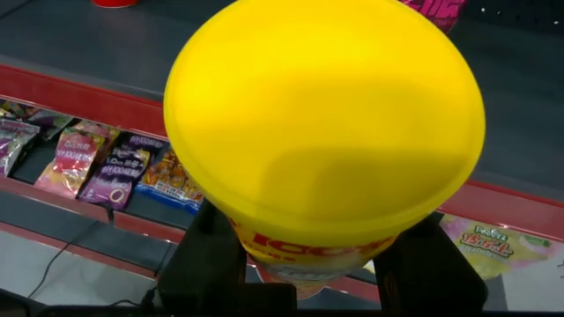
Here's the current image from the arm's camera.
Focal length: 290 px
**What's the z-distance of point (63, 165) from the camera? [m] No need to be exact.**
It's roughly 0.69 m from the lens.

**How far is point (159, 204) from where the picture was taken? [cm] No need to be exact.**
Roughly 66 cm.

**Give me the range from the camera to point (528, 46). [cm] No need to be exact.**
Point (528, 46) sits about 39 cm away.

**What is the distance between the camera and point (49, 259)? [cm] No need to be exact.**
104 cm, roughly.

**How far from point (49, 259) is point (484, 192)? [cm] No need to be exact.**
Best guess: 132 cm.

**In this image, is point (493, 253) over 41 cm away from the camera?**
Yes

